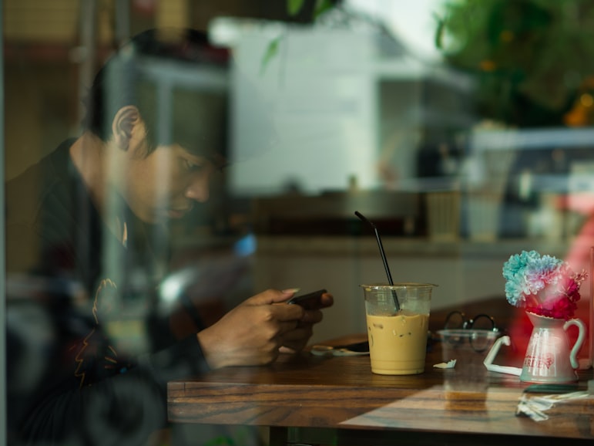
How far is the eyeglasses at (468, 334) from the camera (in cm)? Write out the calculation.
Endpoints: (437, 331), (499, 333)
Physical span ≈ 7.4 cm
Span in the image = √((499 − 437)² + (333 − 331)²) = 62 px
Focal length ≈ 1840 px
Distance from the camera = focal length × physical span ÷ span in the image = 1840 × 7.4 ÷ 62 = 219.6 cm
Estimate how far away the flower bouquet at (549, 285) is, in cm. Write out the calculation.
Endpoints: (502, 272), (580, 296)
Physical span ≈ 8.8 cm
Span in the image = √((580 − 502)² + (296 − 272)²) = 82 px
Distance from the camera = focal length × physical span ÷ span in the image = 1840 × 8.8 ÷ 82 = 197.5 cm
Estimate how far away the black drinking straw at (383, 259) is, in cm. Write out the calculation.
Endpoints: (356, 210), (399, 310)
Physical span ≈ 13.8 cm
Span in the image = √((399 − 356)² + (310 − 210)²) = 109 px
Distance from the camera = focal length × physical span ÷ span in the image = 1840 × 13.8 ÷ 109 = 233.0 cm
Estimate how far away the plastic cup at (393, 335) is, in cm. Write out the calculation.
Endpoints: (399, 283), (399, 375)
Physical span ≈ 10.2 cm
Span in the image = 375 − 283 = 92 px
Distance from the camera = focal length × physical span ÷ span in the image = 1840 × 10.2 ÷ 92 = 204.0 cm
